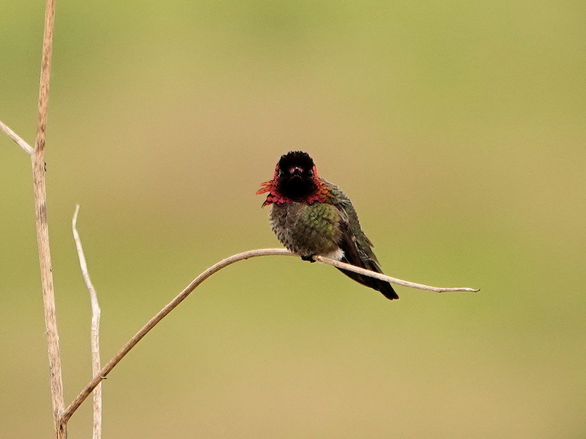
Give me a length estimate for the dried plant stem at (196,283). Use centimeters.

about 18.5 centimeters

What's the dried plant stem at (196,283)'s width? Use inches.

about 0.1 inches

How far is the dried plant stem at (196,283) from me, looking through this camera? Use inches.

about 19.8 inches

